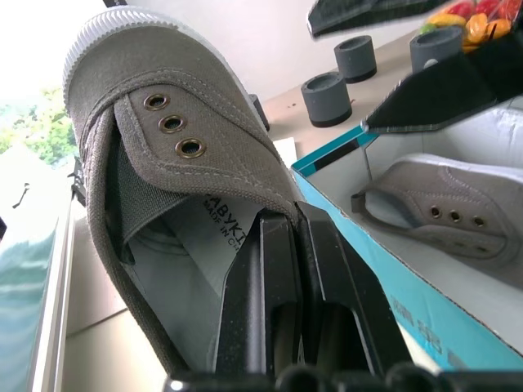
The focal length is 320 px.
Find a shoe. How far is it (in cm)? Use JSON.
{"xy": [182, 162], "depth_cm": 8.3}
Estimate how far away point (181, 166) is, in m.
0.082
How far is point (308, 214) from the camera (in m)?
0.087
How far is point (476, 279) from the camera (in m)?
0.214
